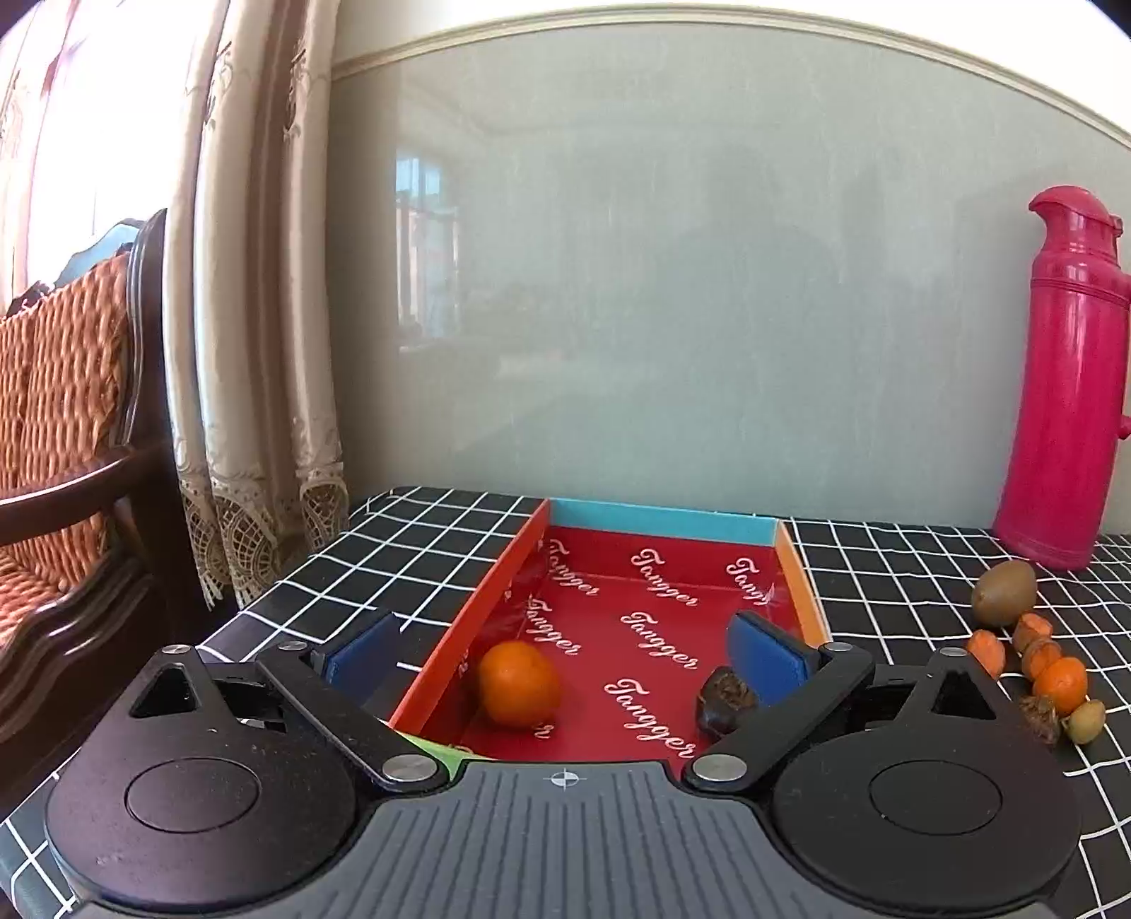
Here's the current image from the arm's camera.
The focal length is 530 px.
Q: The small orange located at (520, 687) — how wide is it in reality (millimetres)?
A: 38 mm
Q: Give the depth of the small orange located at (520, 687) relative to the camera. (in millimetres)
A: 230 mm
